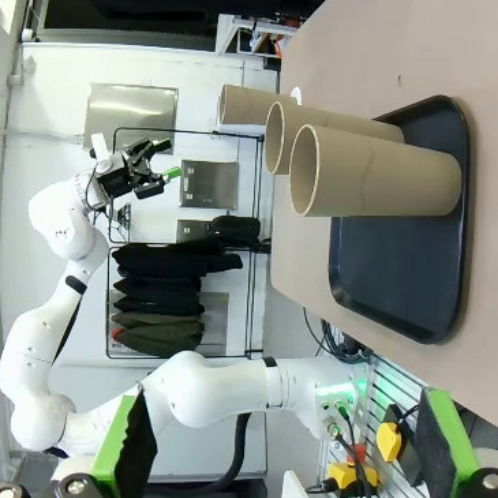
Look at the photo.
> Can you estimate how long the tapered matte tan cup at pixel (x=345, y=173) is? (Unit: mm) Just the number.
171
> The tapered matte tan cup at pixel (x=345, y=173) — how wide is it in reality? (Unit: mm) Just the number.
71
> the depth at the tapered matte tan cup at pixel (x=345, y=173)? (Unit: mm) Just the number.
420
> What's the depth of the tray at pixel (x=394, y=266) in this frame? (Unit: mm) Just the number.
602
